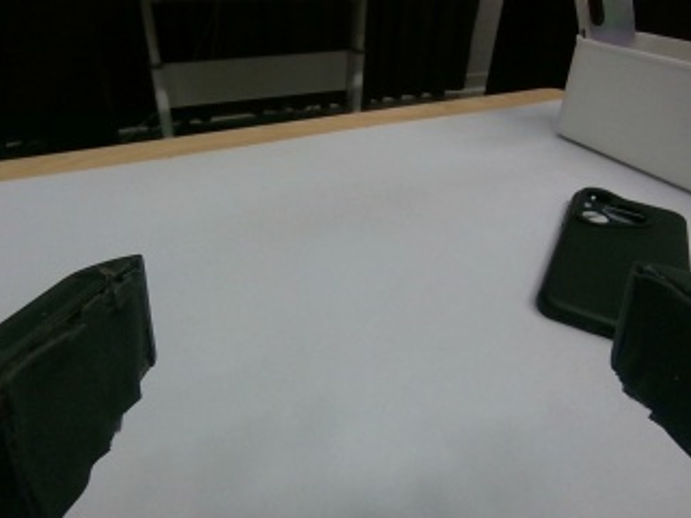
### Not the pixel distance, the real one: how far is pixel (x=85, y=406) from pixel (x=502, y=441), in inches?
Around 6.7 in.

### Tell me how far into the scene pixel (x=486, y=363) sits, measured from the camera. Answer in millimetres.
It's roughly 227 mm from the lens.

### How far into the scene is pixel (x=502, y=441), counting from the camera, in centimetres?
About 19.3 cm from the camera.

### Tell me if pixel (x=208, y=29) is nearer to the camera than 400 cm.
yes

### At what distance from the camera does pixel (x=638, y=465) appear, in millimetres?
Estimated at 187 mm.

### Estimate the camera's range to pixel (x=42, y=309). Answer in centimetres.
6.6 cm, roughly.

